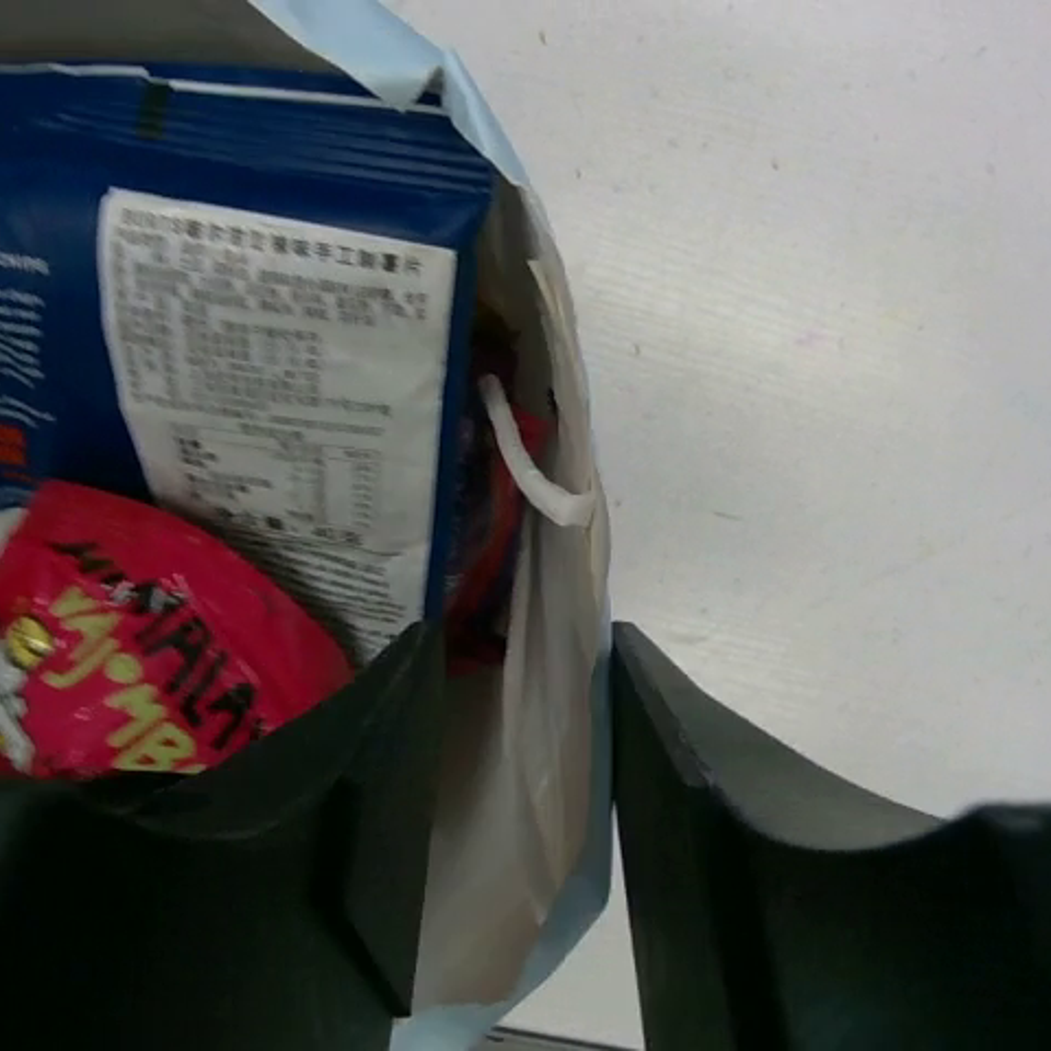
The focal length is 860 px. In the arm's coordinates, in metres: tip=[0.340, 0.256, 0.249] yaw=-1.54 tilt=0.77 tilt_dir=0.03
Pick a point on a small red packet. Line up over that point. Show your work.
Small red packet: at (125, 644)
Going straight down, the gripper lands at: (531, 522)
Error right in the image ≈ -0.079 m
Error up in the image ≈ -0.005 m
Image right, in the arm's axes = (cos(yaw), sin(yaw)) = (cos(-1.54), sin(-1.54)) = (0.031, -1.000)
Image up, in the arm's axes = (-sin(yaw), cos(yaw)) = (1.000, 0.031)
Move = error right × image right + error up × image up = -0.079 × (0.031, -1.000) + (-0.005) × (1.000, 0.031) = (-0.007, 0.079) m
New position = tip + move = (0.340, 0.256) + (-0.007, 0.079) = (0.333, 0.335) m
Length of the move = √((-0.007)² + 0.079²) = 0.079 m
Lined up to begin with (within 0.02 m)? 0.079 ≥ 0.02, so no
